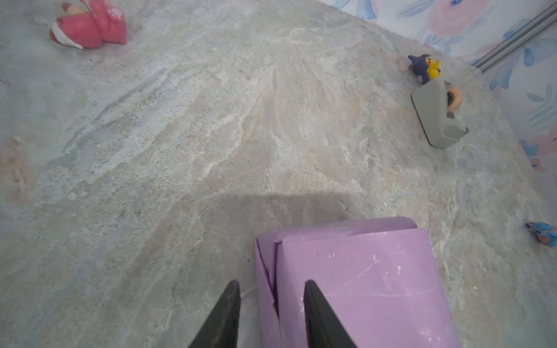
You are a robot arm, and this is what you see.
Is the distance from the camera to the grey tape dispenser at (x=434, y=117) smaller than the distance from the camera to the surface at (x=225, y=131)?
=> No
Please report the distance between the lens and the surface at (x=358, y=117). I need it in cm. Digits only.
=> 32.7
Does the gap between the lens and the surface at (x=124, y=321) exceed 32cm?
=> No
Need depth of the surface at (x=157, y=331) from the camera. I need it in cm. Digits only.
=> 15.5
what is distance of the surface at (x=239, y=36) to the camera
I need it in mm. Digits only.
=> 300
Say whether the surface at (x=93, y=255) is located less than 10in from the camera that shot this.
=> Yes
